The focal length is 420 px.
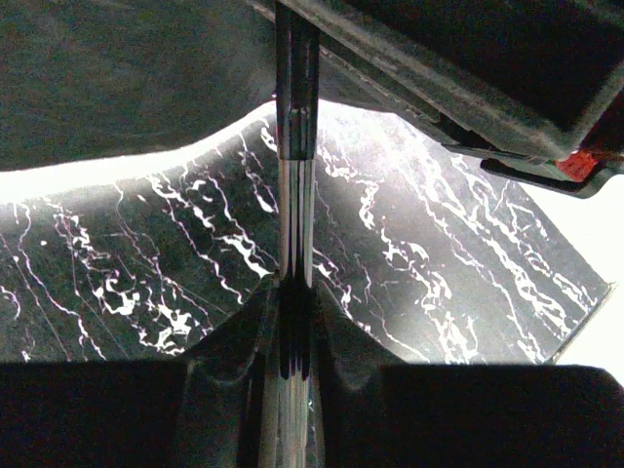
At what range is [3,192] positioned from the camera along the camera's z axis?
1.338 feet

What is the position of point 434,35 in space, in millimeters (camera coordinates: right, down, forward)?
(22, -36, 76)

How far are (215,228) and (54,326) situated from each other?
7.02 inches

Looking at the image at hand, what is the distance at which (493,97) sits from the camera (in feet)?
0.245

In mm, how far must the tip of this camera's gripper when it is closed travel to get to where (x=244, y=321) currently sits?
49

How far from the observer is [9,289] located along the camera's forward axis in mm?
376

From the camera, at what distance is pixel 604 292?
1.891ft

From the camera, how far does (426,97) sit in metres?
0.090

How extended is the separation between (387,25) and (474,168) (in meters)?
0.567

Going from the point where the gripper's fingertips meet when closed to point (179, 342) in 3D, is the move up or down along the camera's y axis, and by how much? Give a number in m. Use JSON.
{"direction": "down", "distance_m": 0.085}

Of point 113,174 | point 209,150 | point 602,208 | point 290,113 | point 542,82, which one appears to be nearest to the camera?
point 542,82

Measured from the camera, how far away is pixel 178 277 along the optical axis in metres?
0.424

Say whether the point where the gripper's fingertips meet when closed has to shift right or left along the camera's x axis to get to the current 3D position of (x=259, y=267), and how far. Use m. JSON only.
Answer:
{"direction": "left", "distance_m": 0.050}

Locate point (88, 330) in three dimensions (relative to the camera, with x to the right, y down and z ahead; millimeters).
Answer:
(-207, 89, 382)

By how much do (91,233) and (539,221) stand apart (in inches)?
22.39

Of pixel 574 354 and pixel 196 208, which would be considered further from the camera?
pixel 574 354

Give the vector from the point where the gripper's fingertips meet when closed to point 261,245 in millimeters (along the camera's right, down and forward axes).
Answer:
(-49, -7, 314)

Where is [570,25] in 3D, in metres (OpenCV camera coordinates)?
(0.045, -0.036, 0.074)

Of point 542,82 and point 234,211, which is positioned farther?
point 234,211

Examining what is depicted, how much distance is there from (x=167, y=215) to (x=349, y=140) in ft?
0.830

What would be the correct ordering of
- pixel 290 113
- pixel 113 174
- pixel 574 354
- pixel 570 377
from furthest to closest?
pixel 574 354 → pixel 113 174 → pixel 290 113 → pixel 570 377

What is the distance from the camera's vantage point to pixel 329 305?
115mm

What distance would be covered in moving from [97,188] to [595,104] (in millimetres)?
457

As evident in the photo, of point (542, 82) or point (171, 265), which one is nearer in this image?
point (542, 82)

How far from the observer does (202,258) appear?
439 mm

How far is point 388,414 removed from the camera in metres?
0.032

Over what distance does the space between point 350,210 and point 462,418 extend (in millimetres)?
486
